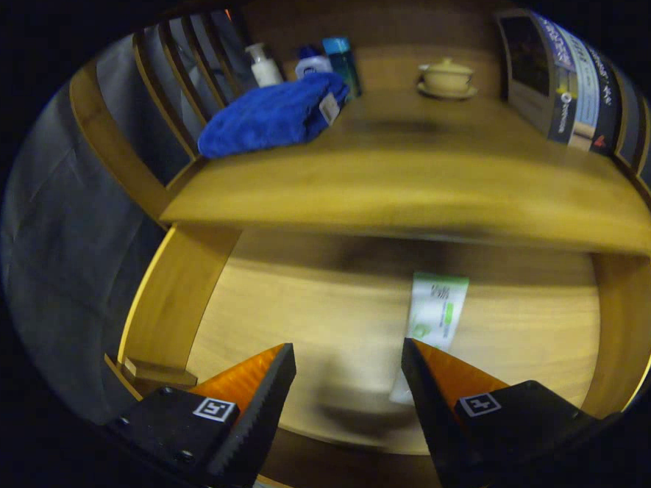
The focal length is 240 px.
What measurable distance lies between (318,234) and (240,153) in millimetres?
153

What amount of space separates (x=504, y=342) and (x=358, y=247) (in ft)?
0.670

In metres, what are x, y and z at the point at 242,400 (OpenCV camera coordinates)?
(-0.038, 0.076, 0.078)

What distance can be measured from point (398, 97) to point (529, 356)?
431mm

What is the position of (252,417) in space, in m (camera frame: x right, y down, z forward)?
(-0.030, 0.075, 0.066)

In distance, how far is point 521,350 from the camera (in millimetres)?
156

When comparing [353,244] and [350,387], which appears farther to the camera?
[353,244]

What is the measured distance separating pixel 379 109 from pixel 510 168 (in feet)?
0.648

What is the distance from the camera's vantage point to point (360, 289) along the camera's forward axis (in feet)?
0.812

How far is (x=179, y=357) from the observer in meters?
0.240

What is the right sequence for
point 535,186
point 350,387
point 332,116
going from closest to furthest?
point 535,186, point 350,387, point 332,116

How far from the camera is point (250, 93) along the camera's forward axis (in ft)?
0.907

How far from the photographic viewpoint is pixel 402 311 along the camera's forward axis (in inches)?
8.71

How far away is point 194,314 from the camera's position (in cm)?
27.1

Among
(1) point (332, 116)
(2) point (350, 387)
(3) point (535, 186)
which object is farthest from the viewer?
(1) point (332, 116)

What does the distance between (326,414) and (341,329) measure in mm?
104

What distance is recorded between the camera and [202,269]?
284 millimetres

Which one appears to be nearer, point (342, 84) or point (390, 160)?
point (390, 160)

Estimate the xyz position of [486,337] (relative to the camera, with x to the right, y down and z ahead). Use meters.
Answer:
(0.154, 0.104, 0.178)

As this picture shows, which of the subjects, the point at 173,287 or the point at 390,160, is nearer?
the point at 390,160

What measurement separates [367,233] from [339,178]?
59 millimetres

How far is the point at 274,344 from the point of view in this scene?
0.772 ft

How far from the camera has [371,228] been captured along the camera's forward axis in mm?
144
